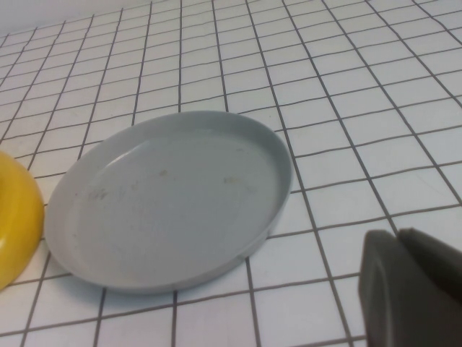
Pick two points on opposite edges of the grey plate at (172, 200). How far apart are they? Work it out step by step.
Physical size ≈ 18.4 cm
Edges: (48, 243), (289, 163)
Size in pixels = √((289 − 48)² + (243 − 163)²) = 254 px
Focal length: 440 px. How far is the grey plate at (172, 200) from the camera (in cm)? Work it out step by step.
Depth = focal length × physical size ÷ size in pixels = 440 × 18.4 ÷ 254 = 31.9 cm
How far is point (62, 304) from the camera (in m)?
0.29
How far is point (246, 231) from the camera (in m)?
0.30
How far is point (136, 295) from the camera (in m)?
0.29
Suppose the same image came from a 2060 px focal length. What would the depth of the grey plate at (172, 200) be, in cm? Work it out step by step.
Depth = focal length × physical size ÷ size in pixels = 2060 × 18.4 ÷ 254 = 149.2 cm
